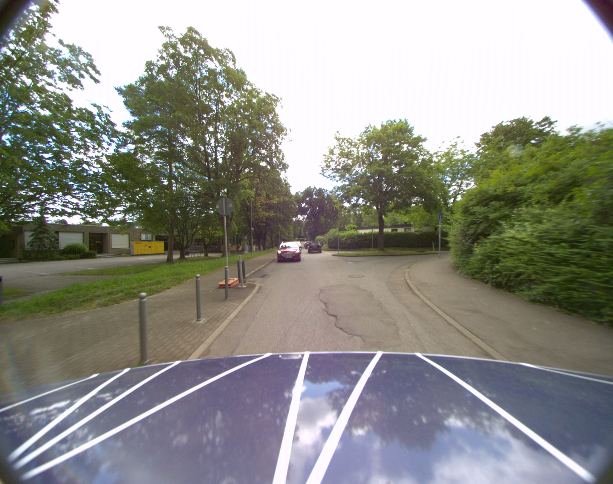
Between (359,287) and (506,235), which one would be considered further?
(359,287)

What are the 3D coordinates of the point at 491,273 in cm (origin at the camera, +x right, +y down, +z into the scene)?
(495, 78, 580)

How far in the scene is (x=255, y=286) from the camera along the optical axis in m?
8.37

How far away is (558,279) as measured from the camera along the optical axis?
3.93 metres

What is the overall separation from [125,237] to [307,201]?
130ft

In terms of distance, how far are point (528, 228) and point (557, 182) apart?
1.11 m

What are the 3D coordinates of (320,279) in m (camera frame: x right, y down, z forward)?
(0.57, 1.59, 9.72)

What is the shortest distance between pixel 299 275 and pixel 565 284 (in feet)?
27.9

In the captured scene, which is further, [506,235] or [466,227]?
[466,227]

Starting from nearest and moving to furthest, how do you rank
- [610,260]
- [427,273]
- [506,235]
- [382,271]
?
[610,260], [506,235], [427,273], [382,271]

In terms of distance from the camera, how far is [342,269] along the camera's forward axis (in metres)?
13.0

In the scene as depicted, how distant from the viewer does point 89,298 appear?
6.32 m

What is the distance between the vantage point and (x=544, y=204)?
5164mm

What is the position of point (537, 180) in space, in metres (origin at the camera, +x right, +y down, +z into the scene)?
(6.00, -1.66, 5.63)

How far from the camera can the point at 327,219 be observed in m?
75.0

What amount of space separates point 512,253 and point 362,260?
13.2m

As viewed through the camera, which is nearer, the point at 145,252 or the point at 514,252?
the point at 514,252

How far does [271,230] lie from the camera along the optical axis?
3524cm

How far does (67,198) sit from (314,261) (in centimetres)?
1709

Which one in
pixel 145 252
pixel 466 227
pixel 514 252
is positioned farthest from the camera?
pixel 145 252

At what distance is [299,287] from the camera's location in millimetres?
7909

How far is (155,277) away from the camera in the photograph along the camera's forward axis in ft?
28.4

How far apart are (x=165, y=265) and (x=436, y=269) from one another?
74.6 ft
